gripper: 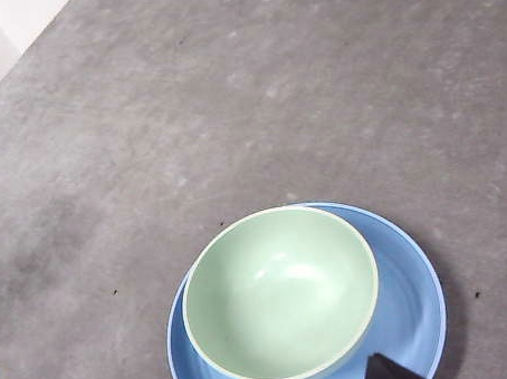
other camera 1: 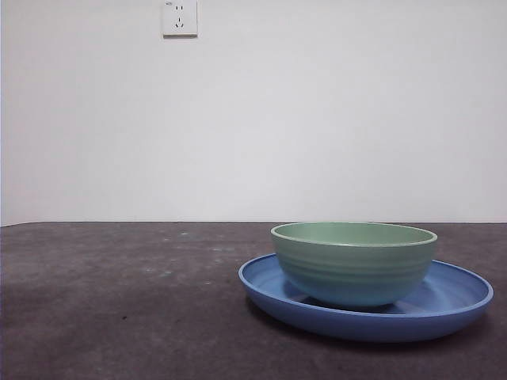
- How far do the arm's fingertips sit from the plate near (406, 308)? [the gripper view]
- 276 mm.
